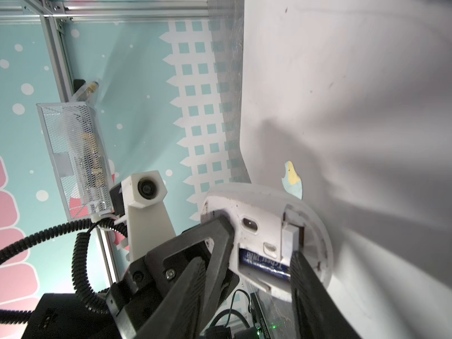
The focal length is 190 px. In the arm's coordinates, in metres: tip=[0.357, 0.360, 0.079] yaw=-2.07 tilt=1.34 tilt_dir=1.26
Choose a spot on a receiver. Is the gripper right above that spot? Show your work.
Receiver: at (291, 239)
Going straight down, the gripper lands at: (318, 254)
Error right in the picture ≈ -0.007 m
Error up in the picture ≈ 0.006 m
Picture right, in the arm's axes = (cos(yaw), sin(yaw)) = (cos(-2.07), sin(-2.07)) = (-0.479, -0.878)
Picture up, in the arm's axes = (-sin(yaw), cos(yaw)) = (0.878, -0.479)
Move = error right · picture right + error up · picture up = -0.007 · (-0.479, -0.878) + 0.006 · (0.878, -0.479) = (0.009, 0.003) m
Goal = tip + move = (0.357, 0.360) + (0.009, 0.003) = (0.366, 0.363) m
Length of the move = √(0.009² + 0.003²) = 0.009 m
Lined up (within 0.02 m)? 0.009 < 0.02, so yes
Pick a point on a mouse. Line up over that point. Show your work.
Mouse: at (258, 211)
Going straight down, the gripper lands at: (318, 254)
Error right in the picture ≈ -0.026 m
Error up in the picture ≈ 0.008 m
Picture right, in the arm's axes = (cos(yaw), sin(yaw)) = (cos(-2.07), sin(-2.07)) = (-0.479, -0.878)
Picture up, in the arm's axes = (-sin(yaw), cos(yaw)) = (0.878, -0.479)
Move = error right · picture right + error up · picture up = -0.026 · (-0.479, -0.878) + 0.008 · (0.878, -0.479) = (0.019, 0.019) m
Goal = tip + move = (0.357, 0.360) + (0.019, 0.019) = (0.376, 0.379) m
Length of the move = √(0.019² + 0.019²) = 0.027 m
Lined up already (within 0.02 m)? 0.027 ≥ 0.02, so no
